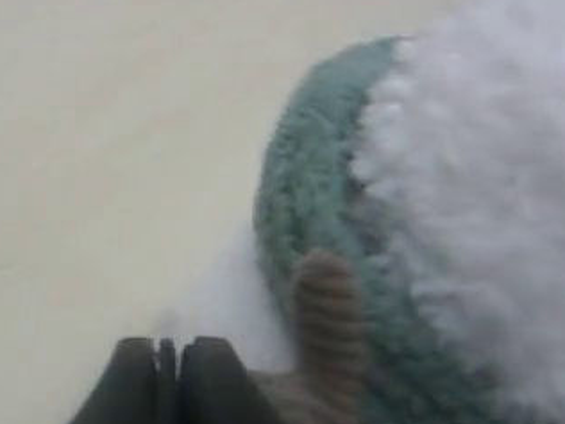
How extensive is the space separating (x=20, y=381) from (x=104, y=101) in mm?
138

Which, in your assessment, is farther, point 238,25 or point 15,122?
point 238,25

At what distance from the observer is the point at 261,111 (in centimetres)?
38.8

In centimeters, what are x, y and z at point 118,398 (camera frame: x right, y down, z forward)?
(-1.8, 2.0, 9.5)

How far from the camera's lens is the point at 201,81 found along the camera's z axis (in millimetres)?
395

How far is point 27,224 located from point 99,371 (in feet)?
0.228

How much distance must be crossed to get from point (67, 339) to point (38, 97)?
123 millimetres

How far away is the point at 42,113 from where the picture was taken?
369 millimetres

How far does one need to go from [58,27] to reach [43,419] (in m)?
0.199

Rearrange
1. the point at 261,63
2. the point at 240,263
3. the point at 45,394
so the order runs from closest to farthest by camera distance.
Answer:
the point at 45,394
the point at 240,263
the point at 261,63

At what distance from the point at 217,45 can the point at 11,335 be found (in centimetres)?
17.7

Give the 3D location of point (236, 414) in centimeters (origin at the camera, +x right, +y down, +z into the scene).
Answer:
(-0.5, 2.1, 9.4)

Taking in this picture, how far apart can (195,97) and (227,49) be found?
36 mm

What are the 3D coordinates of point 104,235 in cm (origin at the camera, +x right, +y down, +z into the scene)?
(-6.8, 0.9, 33.3)

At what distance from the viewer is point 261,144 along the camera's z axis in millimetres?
376

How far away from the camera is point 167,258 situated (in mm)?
331

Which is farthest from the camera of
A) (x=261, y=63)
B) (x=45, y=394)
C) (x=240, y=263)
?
(x=261, y=63)

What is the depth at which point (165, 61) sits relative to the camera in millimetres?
400

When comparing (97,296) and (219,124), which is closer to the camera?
(97,296)

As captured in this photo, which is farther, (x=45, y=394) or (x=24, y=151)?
(x=24, y=151)

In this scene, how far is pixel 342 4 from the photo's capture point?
1.457 feet

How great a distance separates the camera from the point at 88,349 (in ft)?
0.990

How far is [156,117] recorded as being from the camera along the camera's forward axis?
1.237ft
